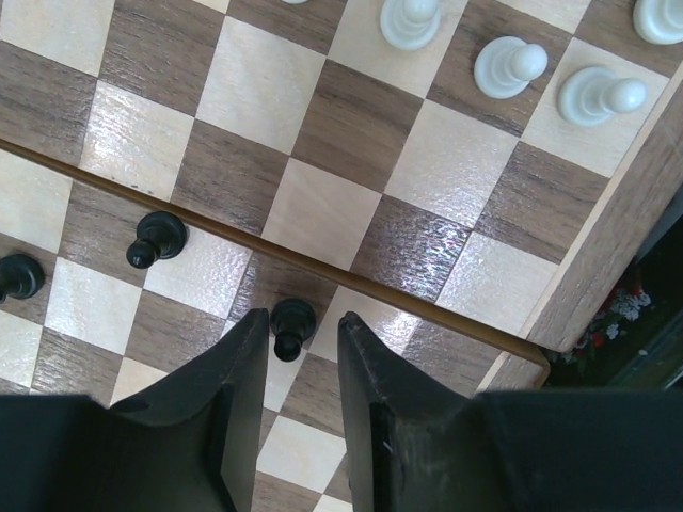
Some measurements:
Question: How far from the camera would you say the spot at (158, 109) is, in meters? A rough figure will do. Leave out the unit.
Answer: 0.13

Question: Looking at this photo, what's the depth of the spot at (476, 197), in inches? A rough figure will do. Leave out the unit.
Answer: 6

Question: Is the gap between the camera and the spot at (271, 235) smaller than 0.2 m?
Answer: Yes

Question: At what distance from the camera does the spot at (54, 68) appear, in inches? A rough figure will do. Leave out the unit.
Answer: 5

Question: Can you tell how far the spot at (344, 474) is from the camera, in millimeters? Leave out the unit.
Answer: 182

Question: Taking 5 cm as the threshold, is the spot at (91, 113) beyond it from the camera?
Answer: Yes

